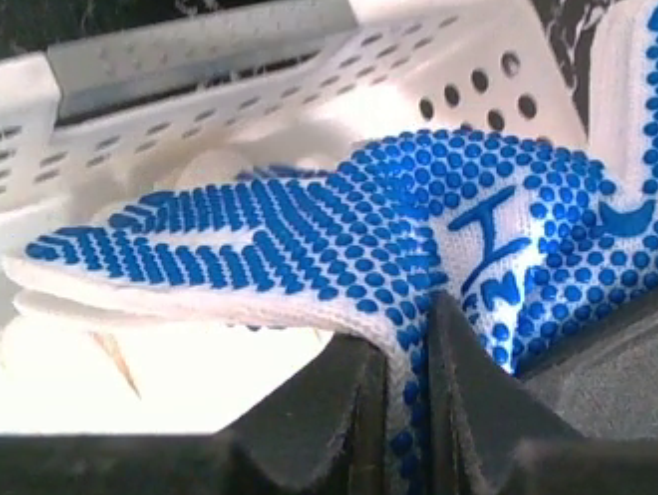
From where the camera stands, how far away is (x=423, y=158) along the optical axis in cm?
15.6

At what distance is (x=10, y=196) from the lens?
0.23 meters

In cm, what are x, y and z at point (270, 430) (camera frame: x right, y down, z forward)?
(-0.6, 1.9, 8.3)

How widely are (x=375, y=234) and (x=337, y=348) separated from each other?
0.112 ft

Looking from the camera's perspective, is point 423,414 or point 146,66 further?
point 146,66

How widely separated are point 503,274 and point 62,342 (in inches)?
5.58

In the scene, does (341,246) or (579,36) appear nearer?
(341,246)

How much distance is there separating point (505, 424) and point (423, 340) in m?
0.04

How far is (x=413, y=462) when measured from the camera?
0.12 metres

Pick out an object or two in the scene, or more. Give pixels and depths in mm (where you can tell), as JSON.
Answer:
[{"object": "blue-dotted palm", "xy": [389, 226], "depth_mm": 143}, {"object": "white storage basket", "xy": [192, 84]}]

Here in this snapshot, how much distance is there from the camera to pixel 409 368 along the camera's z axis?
0.407 feet

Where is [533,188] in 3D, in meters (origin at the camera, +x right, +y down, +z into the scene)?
(0.040, -0.011, 0.148)

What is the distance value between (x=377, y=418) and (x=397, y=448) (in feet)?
0.11

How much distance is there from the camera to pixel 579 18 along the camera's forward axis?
0.37m

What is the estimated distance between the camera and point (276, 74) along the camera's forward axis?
0.749ft

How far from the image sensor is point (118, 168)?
244mm

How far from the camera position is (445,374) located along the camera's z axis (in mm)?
100

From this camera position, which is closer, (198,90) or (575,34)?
(198,90)
